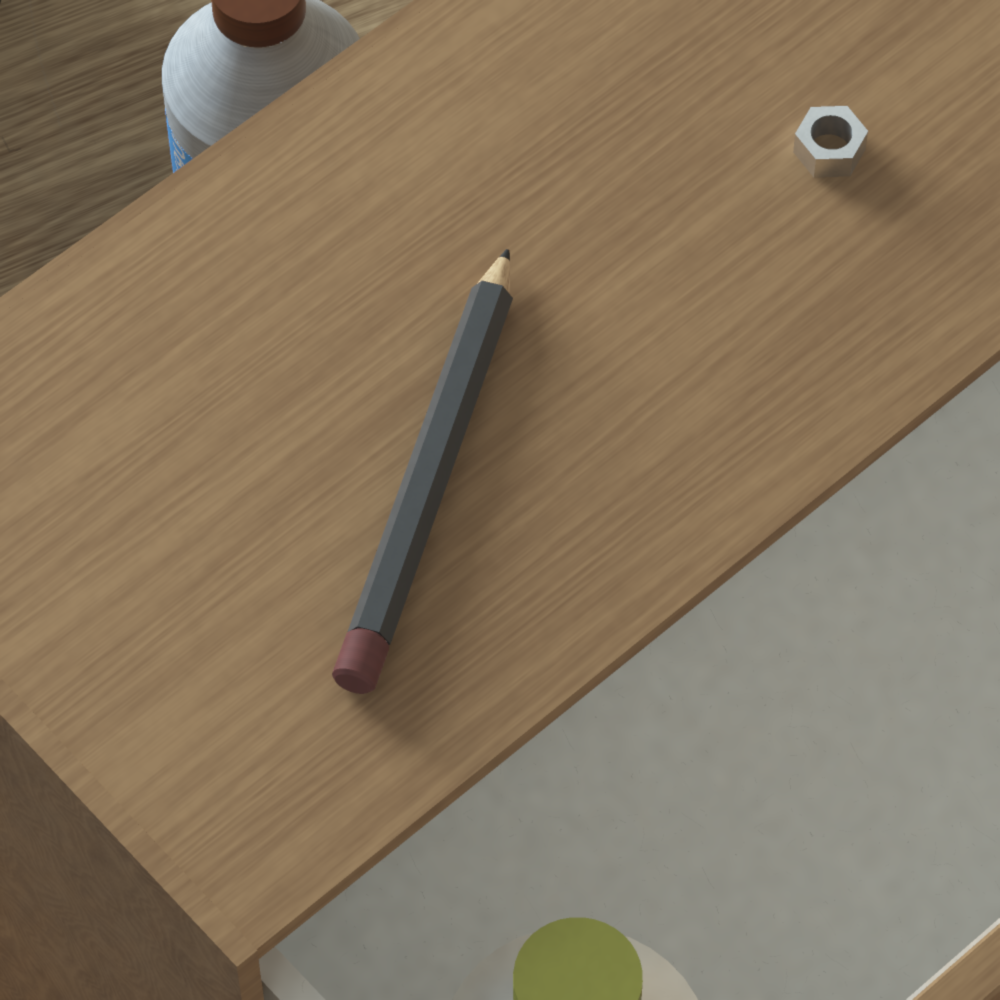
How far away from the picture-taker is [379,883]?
44.14 inches

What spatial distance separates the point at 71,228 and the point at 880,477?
1.226 feet

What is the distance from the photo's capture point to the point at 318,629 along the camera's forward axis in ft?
3.20

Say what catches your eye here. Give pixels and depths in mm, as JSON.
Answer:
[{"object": "nut", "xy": [830, 125], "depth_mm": 1043}]

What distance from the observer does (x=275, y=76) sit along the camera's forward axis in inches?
51.62

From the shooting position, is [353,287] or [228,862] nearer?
[228,862]

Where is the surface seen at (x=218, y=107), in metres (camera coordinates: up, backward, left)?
(0.126, -1.319, 0.091)

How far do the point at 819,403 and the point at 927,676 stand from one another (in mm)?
168

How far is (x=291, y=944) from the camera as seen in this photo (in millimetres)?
1112

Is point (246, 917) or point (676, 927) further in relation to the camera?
point (676, 927)

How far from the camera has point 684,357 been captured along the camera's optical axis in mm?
1014

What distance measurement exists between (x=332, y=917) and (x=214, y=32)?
1.090 ft

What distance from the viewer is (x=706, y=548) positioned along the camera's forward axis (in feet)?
3.24

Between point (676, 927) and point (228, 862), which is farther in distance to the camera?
point (676, 927)

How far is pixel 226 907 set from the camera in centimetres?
94.0

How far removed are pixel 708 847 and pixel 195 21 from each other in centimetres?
36.1

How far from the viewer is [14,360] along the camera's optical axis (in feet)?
3.33

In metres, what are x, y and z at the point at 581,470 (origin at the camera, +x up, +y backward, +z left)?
(0.007, -0.998, -0.020)
